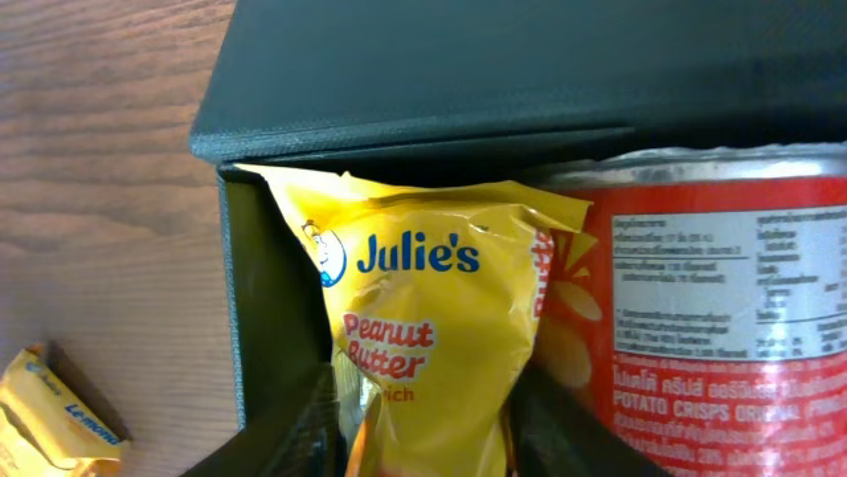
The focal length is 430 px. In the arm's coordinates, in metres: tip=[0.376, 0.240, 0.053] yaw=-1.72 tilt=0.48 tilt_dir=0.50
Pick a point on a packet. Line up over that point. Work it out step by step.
Packet: at (430, 256)
Where the gripper would land: (418, 394)
Error right in the image ≈ 0.008 m
Error up in the image ≈ 0.033 m
Image right, in the arm's axes = (cos(yaw), sin(yaw)) = (cos(-1.72), sin(-1.72)) = (-0.149, -0.989)
Image up, in the arm's axes = (-sin(yaw), cos(yaw)) = (0.989, -0.149)
Move = error right × image right + error up × image up = 0.008 × (-0.149, -0.989) + 0.033 × (0.989, -0.149) = (0.031, -0.013) m
New position = tip + move = (0.376, 0.240) + (0.031, -0.013) = (0.407, 0.227) m
Distance to move = √(0.031² + (-0.013)²) = 0.034 m
Lined up before the move (within 0.02 m)? 0.034 ≥ 0.02, so no
